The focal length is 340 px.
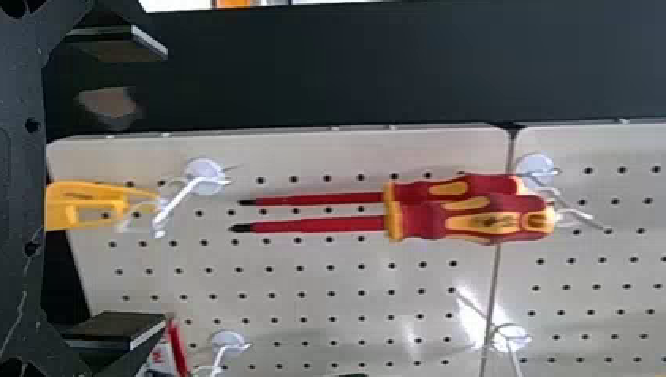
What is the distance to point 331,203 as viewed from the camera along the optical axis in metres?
0.284

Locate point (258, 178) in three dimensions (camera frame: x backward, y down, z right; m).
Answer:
(-0.299, -0.009, -0.065)

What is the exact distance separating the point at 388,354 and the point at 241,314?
0.156m

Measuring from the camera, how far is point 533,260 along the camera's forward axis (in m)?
0.322

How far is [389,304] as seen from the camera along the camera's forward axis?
0.337 m

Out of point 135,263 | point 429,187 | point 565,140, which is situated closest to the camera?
point 429,187

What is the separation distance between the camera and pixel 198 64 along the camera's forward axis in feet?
1.000

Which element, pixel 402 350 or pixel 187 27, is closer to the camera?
pixel 187 27

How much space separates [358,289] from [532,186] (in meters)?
0.183

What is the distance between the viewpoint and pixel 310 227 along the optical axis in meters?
0.222

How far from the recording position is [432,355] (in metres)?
0.355

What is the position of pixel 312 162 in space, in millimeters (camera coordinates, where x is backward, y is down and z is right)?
(-295, -22, -18)

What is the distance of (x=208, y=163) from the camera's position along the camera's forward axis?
29.2cm

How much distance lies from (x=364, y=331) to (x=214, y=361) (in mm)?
160

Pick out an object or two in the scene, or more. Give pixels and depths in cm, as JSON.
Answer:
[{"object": "hook", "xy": [543, 173], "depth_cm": 29.4}]

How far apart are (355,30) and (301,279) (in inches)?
9.11

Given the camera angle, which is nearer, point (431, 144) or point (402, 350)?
point (431, 144)

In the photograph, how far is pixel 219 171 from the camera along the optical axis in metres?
0.294
